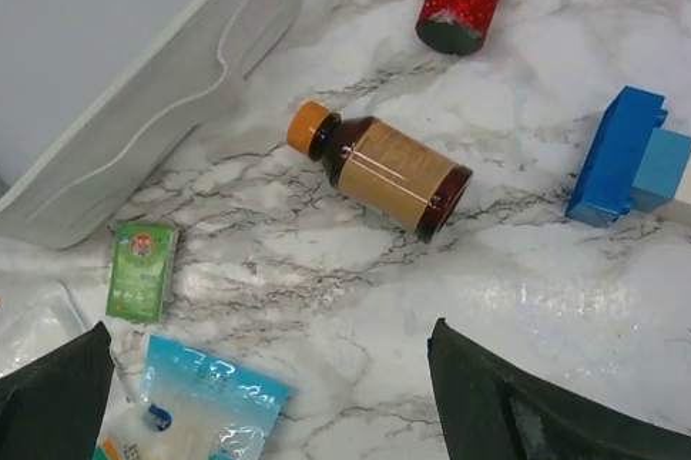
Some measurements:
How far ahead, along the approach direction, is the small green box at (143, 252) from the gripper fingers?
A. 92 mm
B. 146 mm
B.
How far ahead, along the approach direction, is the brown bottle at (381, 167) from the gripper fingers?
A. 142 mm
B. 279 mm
A.
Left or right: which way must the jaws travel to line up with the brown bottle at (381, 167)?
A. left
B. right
B.
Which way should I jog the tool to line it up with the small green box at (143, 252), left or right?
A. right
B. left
B.
